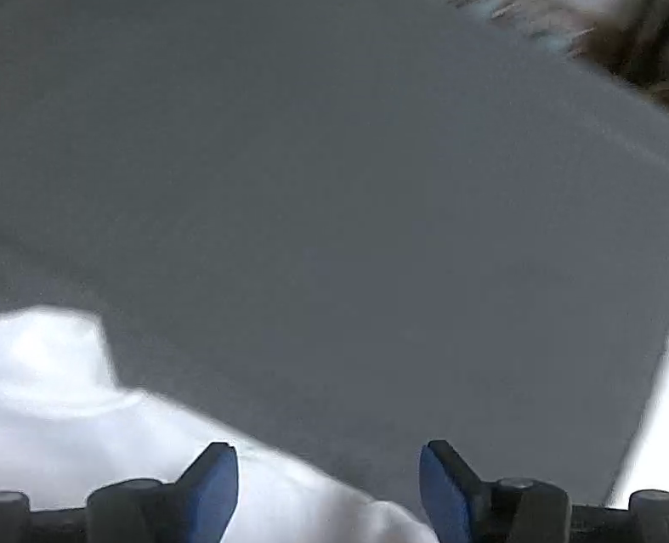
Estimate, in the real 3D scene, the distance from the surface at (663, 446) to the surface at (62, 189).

0.284 m

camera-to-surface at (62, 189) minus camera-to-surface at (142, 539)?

0.185 m

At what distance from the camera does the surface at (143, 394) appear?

0.209 m

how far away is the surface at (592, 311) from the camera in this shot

0.275 m

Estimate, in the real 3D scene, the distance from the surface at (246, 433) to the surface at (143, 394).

0.038 m

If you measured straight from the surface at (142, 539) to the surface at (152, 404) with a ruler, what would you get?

0.138 m

